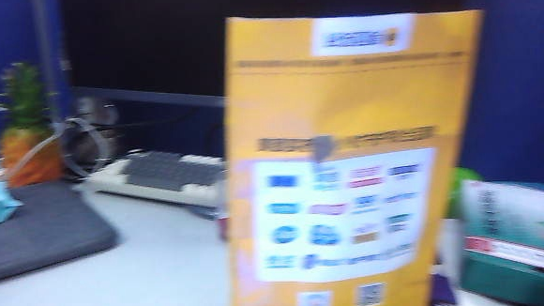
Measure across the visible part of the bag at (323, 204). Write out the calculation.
Actual size ≈ 14.9 cm
Edges: (230, 207), (445, 201)
Size in pixels = √((445 − 230)² + (207 − 201)²) = 215 px
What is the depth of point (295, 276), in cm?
29.1
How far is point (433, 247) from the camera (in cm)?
31.1
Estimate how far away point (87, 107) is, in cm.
81.7
